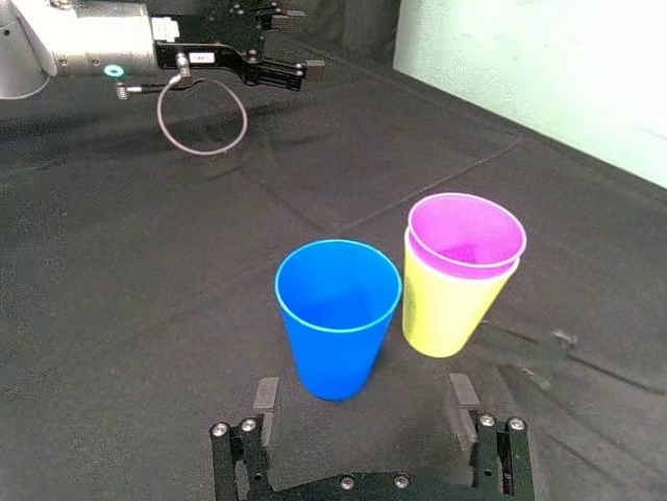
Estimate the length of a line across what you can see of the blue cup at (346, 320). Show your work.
Actual span ≈ 8.8 cm
Edges: (326, 241), (364, 384)
Span in pixels = √((364 - 326)² + (384 - 241)²) = 148 px
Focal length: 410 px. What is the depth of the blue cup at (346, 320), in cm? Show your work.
Depth = focal length · actual span / span in pixels = 410 · 8.8 / 148 = 24.4 cm
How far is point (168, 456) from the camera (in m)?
0.22
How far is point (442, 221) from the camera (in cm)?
25.5
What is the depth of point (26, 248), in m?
0.33
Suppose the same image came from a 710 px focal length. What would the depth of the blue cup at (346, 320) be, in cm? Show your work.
Depth = focal length · actual span / span in pixels = 710 · 8.8 / 148 = 42.2 cm
